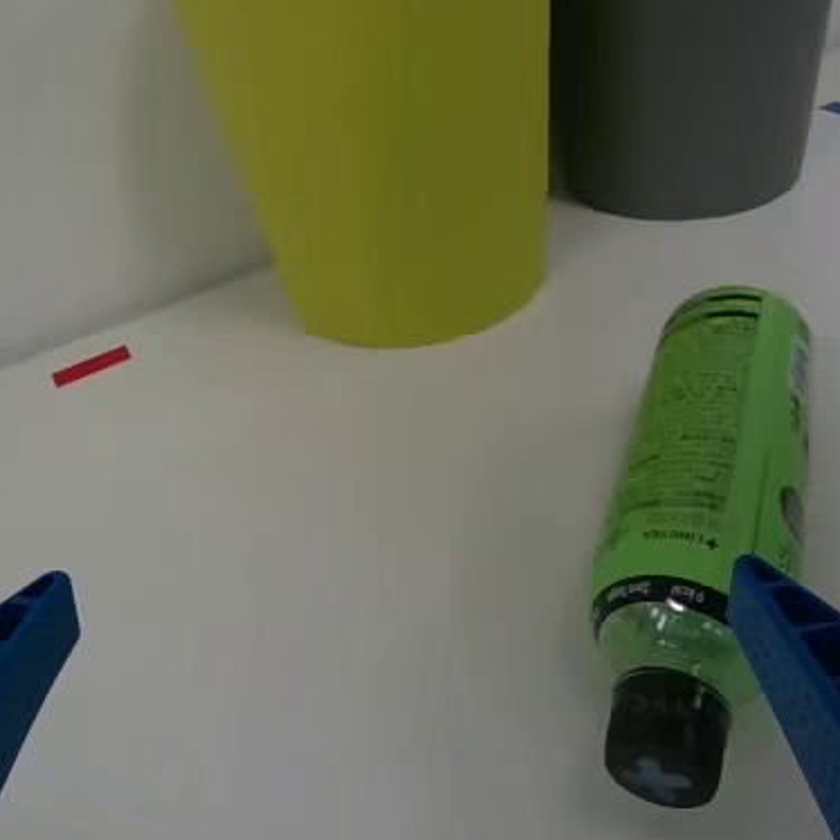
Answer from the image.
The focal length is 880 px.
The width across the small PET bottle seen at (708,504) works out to 60 millimeters.
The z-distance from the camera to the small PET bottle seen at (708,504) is 266 millimeters.
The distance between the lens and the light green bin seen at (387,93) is 394 millimeters.
